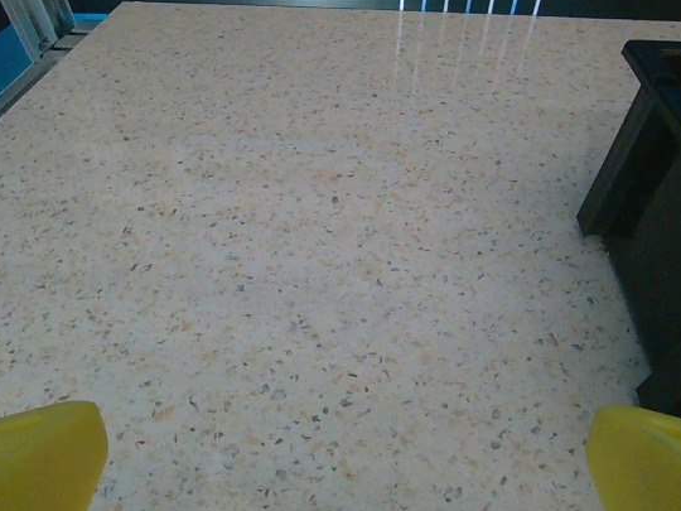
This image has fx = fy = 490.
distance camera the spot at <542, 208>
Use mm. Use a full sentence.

The depth of the spot at <542, 208> is 247 mm.

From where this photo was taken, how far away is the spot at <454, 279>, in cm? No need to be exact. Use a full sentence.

From the viewpoint of this photo, the spot at <454, 279> is 22 cm away.

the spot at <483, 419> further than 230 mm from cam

no

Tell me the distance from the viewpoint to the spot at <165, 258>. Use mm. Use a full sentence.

The range from the camera to the spot at <165, 258> is 227 mm.

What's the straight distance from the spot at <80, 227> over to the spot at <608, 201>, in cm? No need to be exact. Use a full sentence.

The straight-line distance between the spot at <80, 227> and the spot at <608, 201> is 25 cm.

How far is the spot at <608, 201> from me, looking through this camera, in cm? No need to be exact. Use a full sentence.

The spot at <608, 201> sits 21 cm from the camera.

